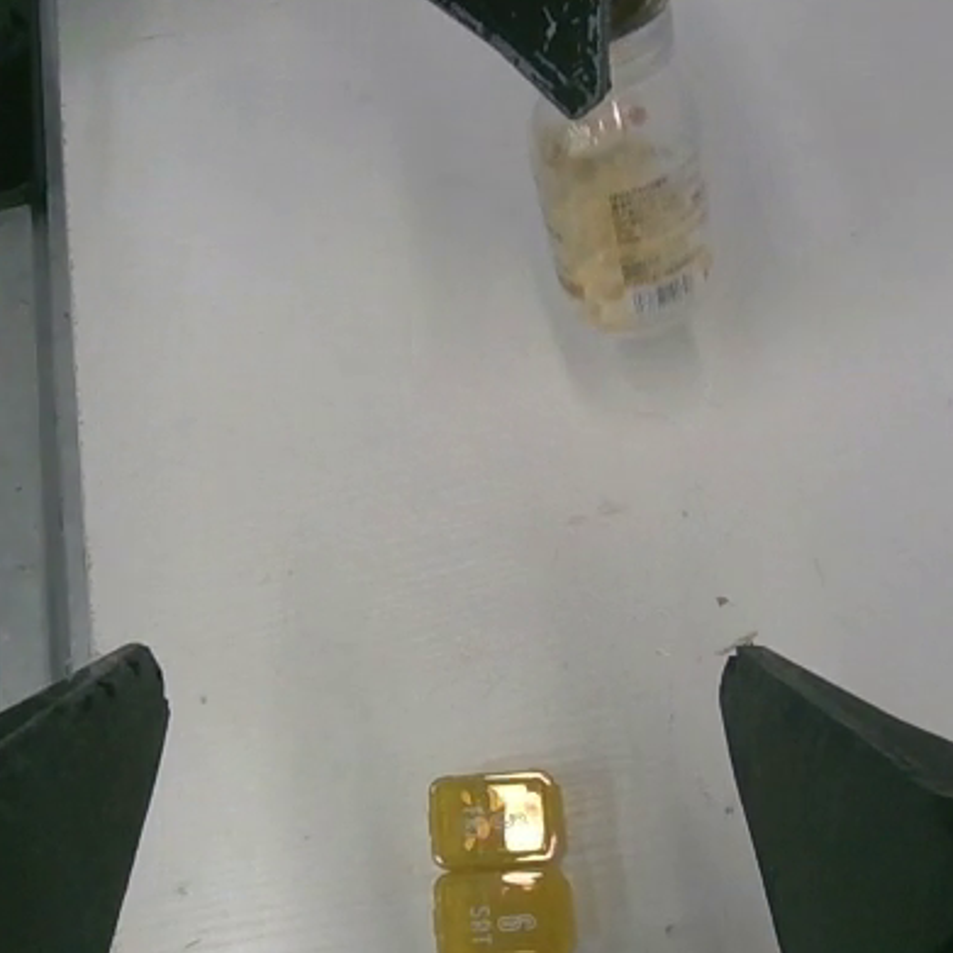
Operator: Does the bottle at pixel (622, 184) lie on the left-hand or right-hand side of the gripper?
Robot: right
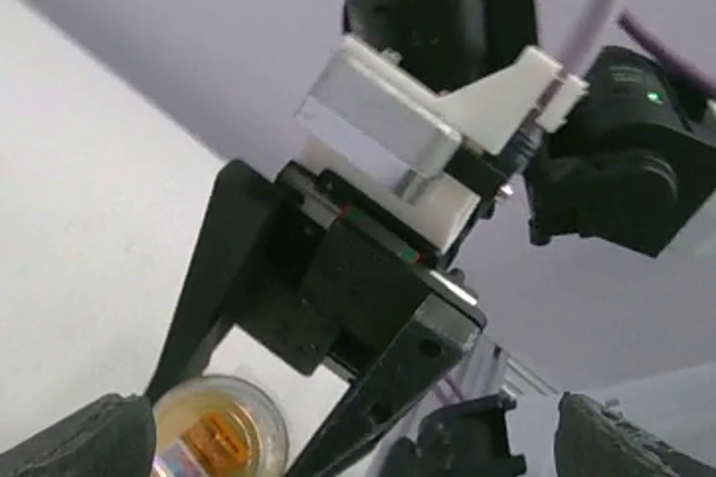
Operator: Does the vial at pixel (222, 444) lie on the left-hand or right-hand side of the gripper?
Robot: left
